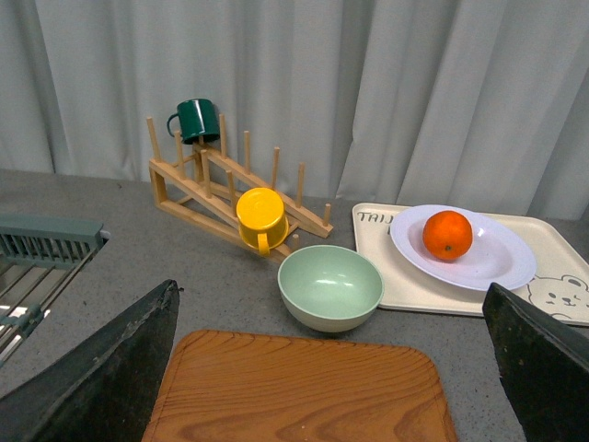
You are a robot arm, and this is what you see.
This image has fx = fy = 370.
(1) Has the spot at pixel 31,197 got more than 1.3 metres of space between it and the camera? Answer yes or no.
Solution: No.
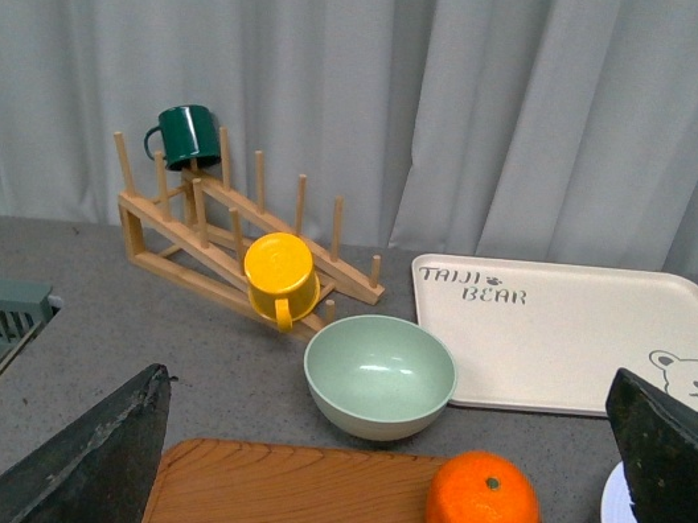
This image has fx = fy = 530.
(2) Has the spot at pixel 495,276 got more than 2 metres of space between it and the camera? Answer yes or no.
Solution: No.
